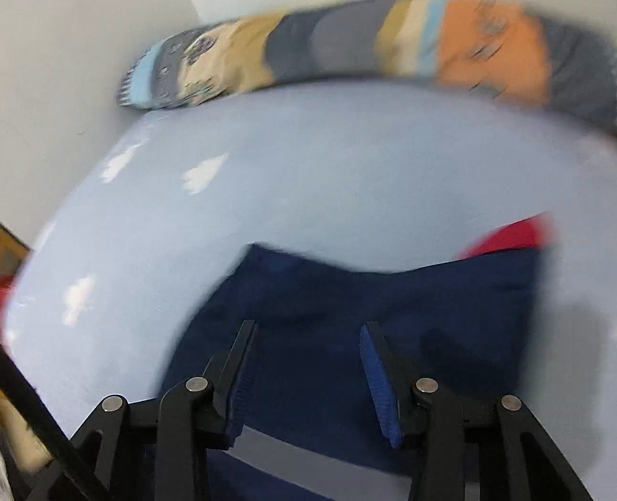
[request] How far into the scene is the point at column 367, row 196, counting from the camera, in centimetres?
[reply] 30.0 cm
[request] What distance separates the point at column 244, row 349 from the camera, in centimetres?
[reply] 9.4 cm
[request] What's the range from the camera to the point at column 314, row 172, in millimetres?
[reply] 346 mm
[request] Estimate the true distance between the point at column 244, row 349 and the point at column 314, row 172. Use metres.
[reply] 0.284 m
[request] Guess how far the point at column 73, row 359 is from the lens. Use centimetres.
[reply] 29.5 cm
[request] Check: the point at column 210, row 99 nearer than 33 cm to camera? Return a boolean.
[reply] false
